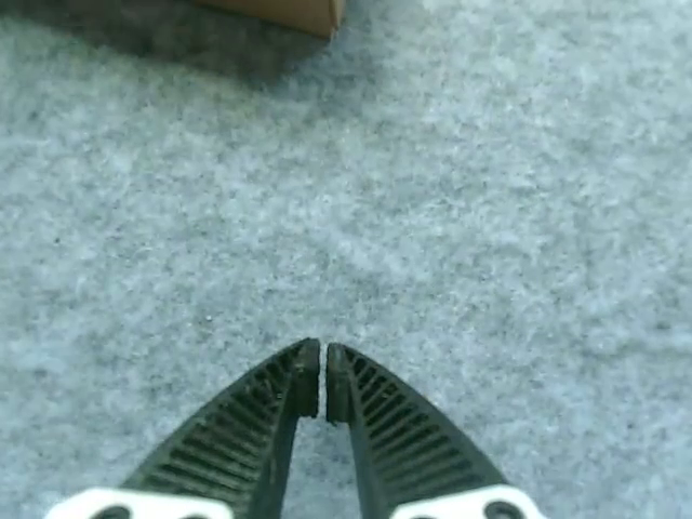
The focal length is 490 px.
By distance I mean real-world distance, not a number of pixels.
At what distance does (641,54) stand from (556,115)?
0.108ft

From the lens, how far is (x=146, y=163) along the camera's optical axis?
14.8 cm

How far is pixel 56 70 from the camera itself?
0.15 metres

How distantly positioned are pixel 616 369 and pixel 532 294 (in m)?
0.03

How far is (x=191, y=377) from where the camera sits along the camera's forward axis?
0.453 feet

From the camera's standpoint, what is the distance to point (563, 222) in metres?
0.14

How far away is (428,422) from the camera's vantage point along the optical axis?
0.10m

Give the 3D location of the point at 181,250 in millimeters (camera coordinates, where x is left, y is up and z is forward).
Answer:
(52, 3, 143)

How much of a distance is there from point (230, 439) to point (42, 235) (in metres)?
0.10

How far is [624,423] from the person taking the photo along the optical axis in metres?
0.13

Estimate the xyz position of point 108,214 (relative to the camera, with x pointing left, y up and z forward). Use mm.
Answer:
(74, 14, 146)

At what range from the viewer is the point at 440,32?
15.1 centimetres

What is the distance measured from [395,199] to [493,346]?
0.166 ft

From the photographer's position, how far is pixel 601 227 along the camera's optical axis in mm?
141

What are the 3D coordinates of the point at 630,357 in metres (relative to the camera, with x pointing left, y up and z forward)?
(-0.076, -0.027, 0.136)

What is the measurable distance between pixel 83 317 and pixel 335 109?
0.10 m

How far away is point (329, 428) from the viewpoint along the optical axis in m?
0.14

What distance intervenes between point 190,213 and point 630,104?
135mm
